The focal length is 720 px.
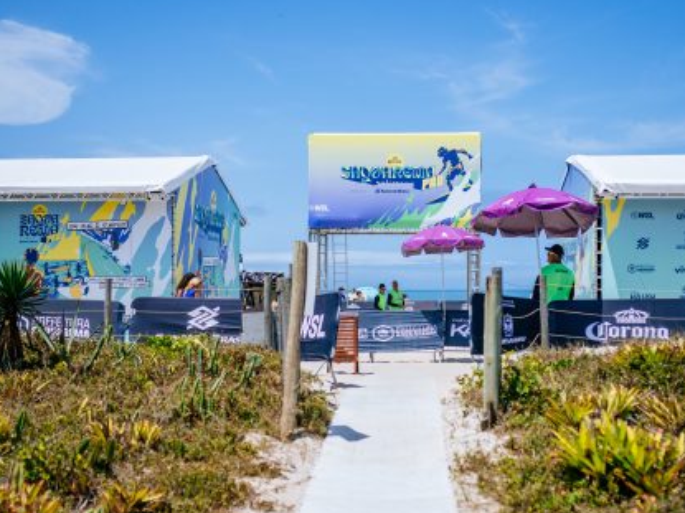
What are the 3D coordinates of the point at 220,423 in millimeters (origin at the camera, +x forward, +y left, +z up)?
(7977, 1342, -1842)

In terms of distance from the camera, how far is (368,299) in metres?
30.0

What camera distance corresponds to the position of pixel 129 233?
19418 millimetres

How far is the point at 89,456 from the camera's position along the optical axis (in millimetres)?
6441

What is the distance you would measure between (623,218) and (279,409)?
1199 cm

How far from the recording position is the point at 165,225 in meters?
19.5

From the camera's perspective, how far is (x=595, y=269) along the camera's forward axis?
17.7 metres

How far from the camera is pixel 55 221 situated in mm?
19830

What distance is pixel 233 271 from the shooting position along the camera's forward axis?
28.4 metres

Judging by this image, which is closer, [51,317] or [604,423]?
[604,423]

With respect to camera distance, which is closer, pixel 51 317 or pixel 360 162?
pixel 51 317

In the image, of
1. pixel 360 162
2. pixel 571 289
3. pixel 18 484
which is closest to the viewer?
pixel 18 484

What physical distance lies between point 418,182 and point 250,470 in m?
19.1

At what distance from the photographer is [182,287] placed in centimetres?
1643

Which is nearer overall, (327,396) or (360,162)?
(327,396)

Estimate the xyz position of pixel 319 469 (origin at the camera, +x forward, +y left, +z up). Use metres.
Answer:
(7.29, 0.23, -2.17)

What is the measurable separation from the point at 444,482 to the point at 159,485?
2.62 metres

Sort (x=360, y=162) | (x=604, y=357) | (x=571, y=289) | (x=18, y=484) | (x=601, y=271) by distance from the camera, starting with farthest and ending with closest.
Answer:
1. (x=360, y=162)
2. (x=601, y=271)
3. (x=571, y=289)
4. (x=604, y=357)
5. (x=18, y=484)

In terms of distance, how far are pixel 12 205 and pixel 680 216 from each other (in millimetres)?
17610

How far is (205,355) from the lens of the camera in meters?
10.7

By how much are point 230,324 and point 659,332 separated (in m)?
8.43

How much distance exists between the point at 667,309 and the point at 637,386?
5.54m

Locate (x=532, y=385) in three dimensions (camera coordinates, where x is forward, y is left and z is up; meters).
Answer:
(8.68, -2.34, -1.59)
